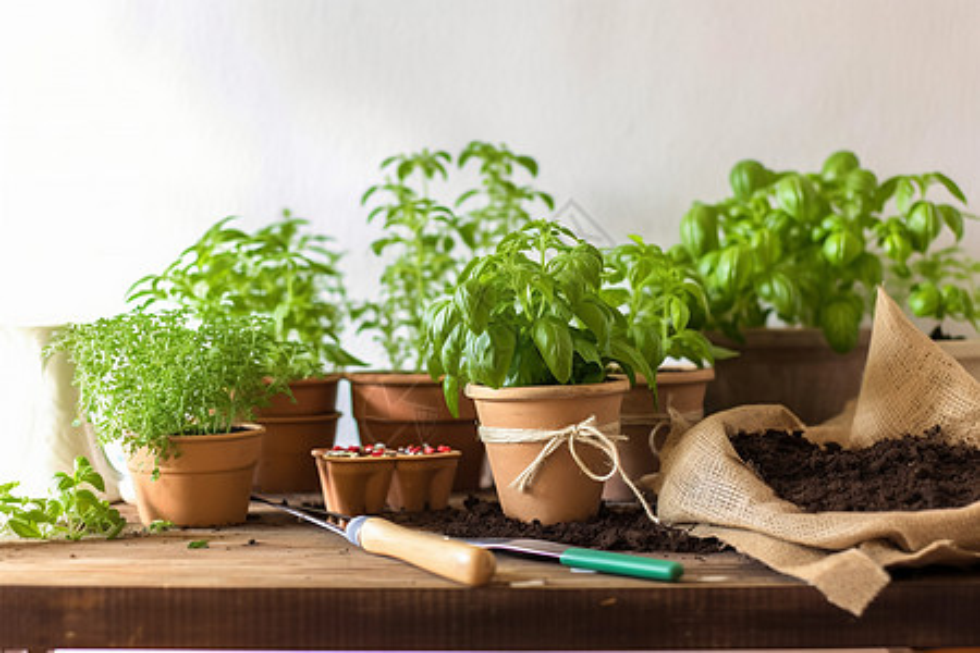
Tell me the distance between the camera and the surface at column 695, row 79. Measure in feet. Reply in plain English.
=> It's roughly 6 ft from the lens.
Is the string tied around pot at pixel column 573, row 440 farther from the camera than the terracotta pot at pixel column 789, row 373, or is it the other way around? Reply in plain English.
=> Looks like the terracotta pot.
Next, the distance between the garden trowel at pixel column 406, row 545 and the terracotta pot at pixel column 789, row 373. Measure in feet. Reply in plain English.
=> Looks like 2 ft.
